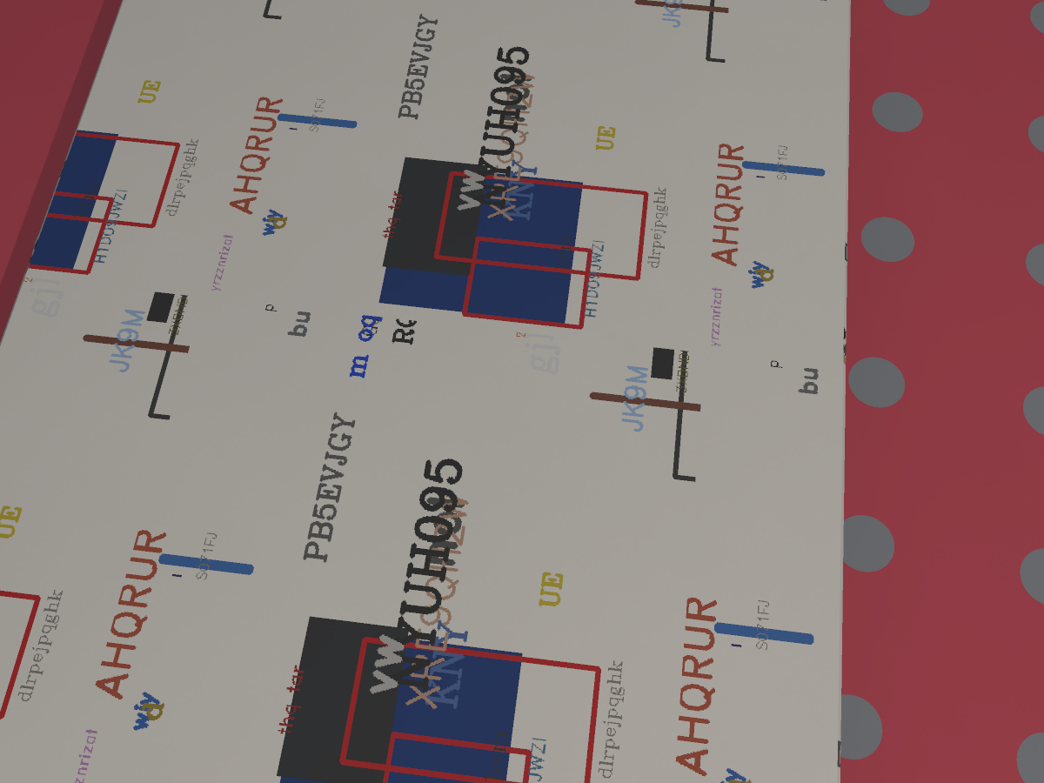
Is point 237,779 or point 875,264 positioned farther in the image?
point 875,264

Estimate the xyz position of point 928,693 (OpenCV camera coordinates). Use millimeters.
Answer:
(107, 79, 318)

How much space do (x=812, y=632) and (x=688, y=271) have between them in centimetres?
9.5

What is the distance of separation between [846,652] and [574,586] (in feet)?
0.310

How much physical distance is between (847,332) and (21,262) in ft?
0.834

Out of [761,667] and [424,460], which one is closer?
[761,667]

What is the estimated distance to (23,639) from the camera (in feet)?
0.872

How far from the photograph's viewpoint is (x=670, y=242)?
0.310m

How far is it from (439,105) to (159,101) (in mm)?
76

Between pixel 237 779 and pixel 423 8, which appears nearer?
pixel 237 779

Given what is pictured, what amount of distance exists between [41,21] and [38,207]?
0.078 m

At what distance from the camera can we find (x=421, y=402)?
0.954 feet

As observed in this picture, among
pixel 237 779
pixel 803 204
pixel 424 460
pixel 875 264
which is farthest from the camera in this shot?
pixel 875 264

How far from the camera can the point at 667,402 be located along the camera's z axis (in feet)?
0.953

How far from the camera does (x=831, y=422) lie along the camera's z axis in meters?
0.288

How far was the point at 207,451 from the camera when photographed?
0.936 ft

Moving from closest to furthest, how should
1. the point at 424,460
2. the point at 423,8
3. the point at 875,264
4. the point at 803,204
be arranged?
1. the point at 424,460
2. the point at 803,204
3. the point at 423,8
4. the point at 875,264

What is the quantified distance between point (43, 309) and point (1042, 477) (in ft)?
0.898

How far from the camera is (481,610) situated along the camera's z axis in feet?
0.881

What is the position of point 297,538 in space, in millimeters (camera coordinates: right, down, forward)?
(-51, 33, 276)

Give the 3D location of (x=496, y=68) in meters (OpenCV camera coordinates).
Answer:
(-0.007, -0.089, 0.335)

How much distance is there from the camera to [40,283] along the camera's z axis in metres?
0.305

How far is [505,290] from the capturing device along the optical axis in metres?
0.304
